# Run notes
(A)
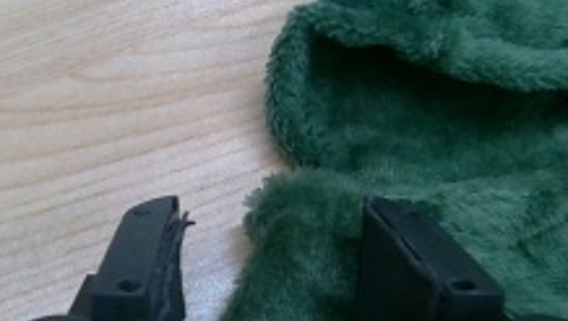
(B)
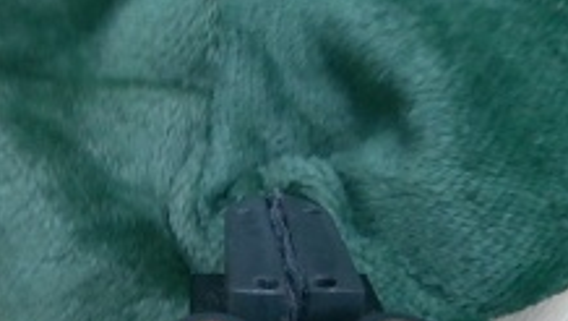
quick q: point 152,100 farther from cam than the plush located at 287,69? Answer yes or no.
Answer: no
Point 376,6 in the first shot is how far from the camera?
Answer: approximately 5.2 in
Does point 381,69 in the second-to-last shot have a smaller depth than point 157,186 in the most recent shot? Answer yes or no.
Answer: no
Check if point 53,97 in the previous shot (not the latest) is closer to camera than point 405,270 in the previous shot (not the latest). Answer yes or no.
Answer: no
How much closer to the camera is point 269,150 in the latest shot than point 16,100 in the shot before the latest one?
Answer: 1.0 in
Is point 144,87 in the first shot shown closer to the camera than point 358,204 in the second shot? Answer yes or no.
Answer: no
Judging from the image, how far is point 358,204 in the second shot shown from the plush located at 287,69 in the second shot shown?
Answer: approximately 1.4 in
